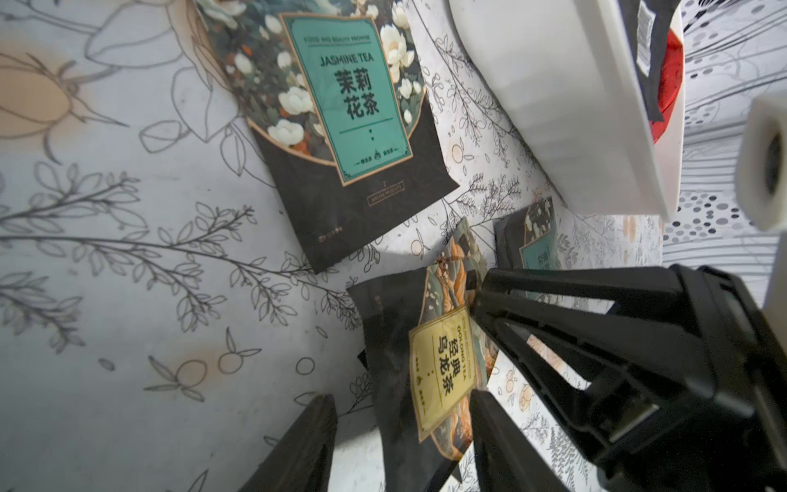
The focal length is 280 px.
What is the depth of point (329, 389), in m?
0.10
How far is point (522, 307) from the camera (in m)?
0.12
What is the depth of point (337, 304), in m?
0.10
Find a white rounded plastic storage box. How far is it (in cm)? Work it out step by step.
Pixel: (547, 50)
Edge pixels: (521, 134), (631, 60)
Apparent size = √((631 − 521)² + (134 − 60)²) = 133 px
Actual size ≈ 6.4 cm
Distance = focal length × actual size / apparent size = 280 × 6.4 / 133 = 13.5 cm
